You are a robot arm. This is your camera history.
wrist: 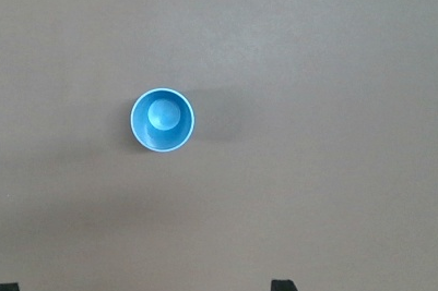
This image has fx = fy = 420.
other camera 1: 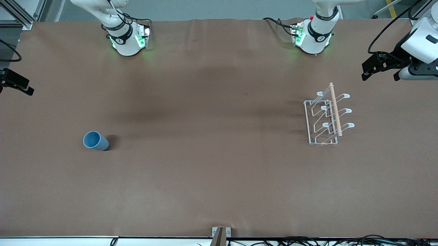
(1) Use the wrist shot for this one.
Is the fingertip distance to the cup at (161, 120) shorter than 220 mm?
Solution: Nope.
